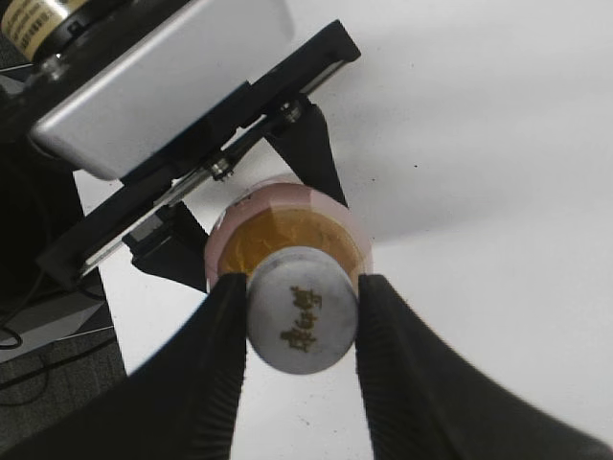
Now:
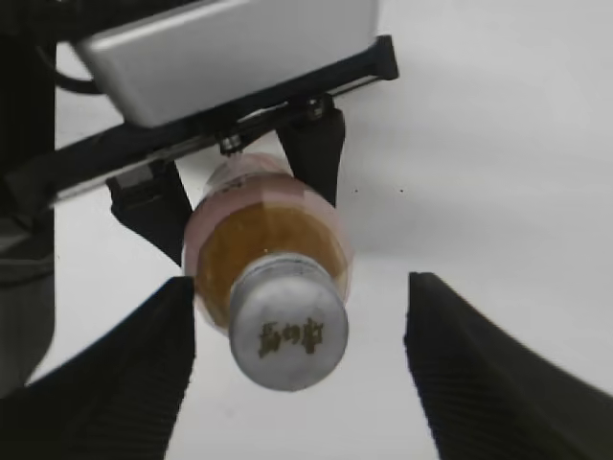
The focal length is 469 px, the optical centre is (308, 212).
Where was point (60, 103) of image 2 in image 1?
[79, 184]
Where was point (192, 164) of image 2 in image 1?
[211, 201]
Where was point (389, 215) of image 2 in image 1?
[413, 192]
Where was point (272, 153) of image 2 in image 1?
[281, 168]
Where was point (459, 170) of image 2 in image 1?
[470, 127]
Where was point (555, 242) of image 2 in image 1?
[593, 169]
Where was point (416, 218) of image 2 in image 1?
[441, 188]
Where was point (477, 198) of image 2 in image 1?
[497, 149]
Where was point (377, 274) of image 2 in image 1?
[419, 254]
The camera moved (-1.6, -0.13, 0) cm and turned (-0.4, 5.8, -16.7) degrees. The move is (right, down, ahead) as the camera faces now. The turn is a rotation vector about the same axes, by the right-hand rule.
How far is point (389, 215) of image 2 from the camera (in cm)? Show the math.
Same point in image 1: (413, 192)
Lens distortion: small
With the camera's turn undone = (413, 192) rotated by (0.4, -5.8, 16.7) degrees = (366, 213)
Parallax in x = 366 − 389 = -23 px
Pixels from centre = 366 − 308 = 58 px
Depth = (focal length × move right − pixels from centre × move ahead) ÷ parallax = (469 × (-1.6) − 58 × 0) ÷ (-23) = (-750.4 − 0) ÷ (-23) = -750.4 ÷ (-23) = 32.6 cm
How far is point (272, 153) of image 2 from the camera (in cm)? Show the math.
Same point in image 1: (281, 168)
Lens distortion: small
With the camera's turn undone = (281, 168) rotated by (0.4, -5.8, 16.7) degrees = (248, 151)
Parallax in x = 248 − 272 = -24 px
Pixels from centre = 248 − 308 = -60 px
Depth = (focal length × move right − pixels from centre × move ahead) ÷ parallax = (469 × (-1.6) − (-60) × 0) ÷ (-24) = (-750.4 − 0) ÷ (-24) = -750.4 ÷ (-24) = 31.3 cm
